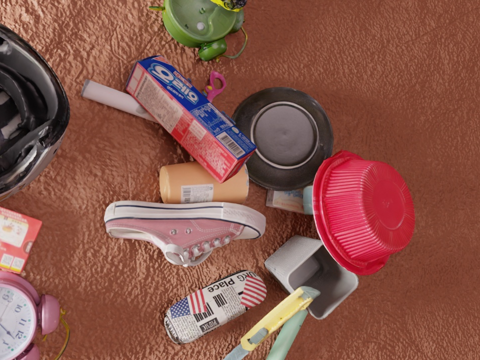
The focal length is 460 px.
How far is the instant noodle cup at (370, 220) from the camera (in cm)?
68.5
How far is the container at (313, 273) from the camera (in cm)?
72.5
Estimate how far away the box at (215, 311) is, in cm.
68.6
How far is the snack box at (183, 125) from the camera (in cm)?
65.9
